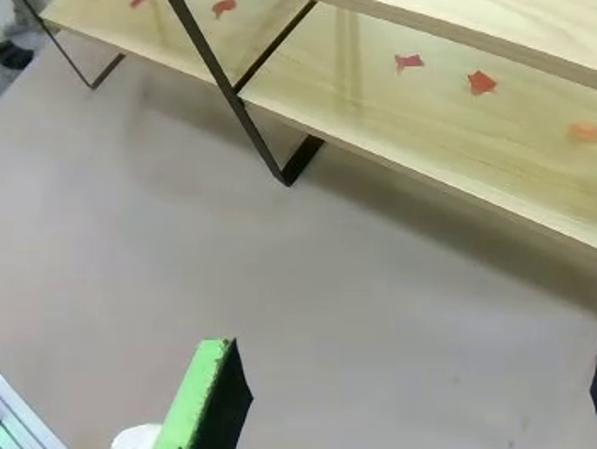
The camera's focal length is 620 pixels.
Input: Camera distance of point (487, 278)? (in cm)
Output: about 59 cm
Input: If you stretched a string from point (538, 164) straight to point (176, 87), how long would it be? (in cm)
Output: about 57 cm
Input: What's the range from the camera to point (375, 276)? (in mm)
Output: about 630 mm
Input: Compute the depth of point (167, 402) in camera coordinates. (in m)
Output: about 0.63 m
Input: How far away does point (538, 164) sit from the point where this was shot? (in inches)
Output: about 18 in
